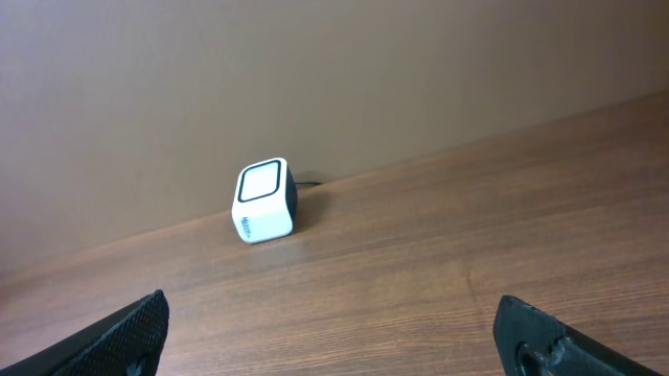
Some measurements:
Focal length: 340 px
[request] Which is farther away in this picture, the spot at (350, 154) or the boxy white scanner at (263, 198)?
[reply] The spot at (350, 154), by depth.
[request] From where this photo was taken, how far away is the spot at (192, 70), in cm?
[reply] It's roughly 56.6 cm from the lens.
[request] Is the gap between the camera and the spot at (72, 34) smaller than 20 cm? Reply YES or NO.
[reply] NO
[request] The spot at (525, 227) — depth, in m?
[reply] The camera is 0.371 m from the spot at (525, 227).
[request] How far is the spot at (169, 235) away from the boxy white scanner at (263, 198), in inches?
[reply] Roughly 11.0 in.
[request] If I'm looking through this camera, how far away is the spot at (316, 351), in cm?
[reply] 31.4 cm or so.
